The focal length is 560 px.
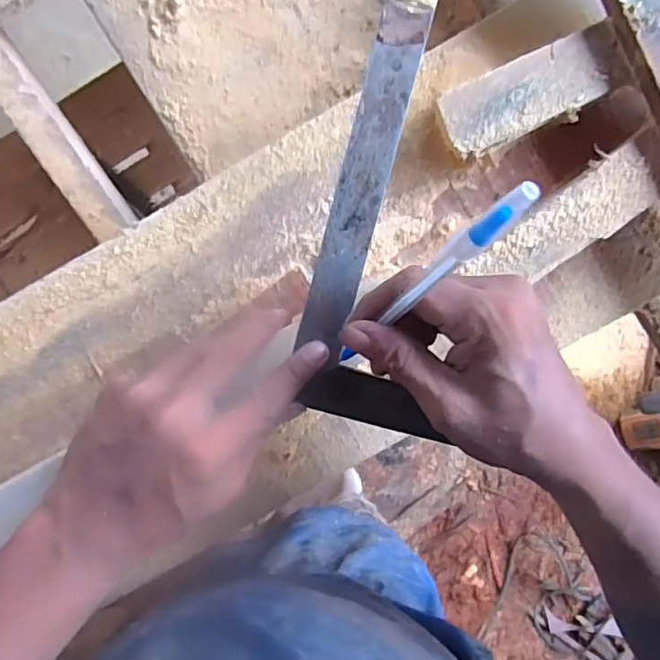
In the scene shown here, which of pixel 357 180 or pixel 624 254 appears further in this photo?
pixel 624 254

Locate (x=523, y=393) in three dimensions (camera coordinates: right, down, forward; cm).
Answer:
(8.4, 2.7, 23.9)

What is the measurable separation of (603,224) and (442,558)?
113.6 cm

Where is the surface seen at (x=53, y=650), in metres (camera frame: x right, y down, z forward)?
(-0.125, 0.146, 0.259)

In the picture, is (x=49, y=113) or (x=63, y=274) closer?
(x=63, y=274)

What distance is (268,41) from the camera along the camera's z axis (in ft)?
1.373

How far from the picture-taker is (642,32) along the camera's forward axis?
32.6 centimetres

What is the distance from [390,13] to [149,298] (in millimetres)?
234

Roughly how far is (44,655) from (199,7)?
0.417 meters

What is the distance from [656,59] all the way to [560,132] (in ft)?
0.235

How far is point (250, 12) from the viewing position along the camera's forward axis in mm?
416

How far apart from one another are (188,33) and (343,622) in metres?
0.424

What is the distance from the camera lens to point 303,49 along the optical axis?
1.375 feet

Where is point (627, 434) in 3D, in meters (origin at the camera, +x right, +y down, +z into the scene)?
(0.685, 0.239, 1.267)

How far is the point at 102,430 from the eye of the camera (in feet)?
0.918

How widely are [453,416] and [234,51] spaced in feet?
1.059

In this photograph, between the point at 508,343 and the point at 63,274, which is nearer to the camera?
the point at 508,343

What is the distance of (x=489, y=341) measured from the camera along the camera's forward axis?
0.778 feet

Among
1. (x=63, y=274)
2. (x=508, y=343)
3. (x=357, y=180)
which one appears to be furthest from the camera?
(x=63, y=274)

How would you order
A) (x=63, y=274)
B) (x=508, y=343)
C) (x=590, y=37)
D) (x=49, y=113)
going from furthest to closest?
(x=49, y=113) > (x=63, y=274) > (x=590, y=37) > (x=508, y=343)

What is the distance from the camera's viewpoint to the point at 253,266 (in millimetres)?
390

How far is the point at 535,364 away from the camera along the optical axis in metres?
0.242

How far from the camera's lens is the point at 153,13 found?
0.416 metres
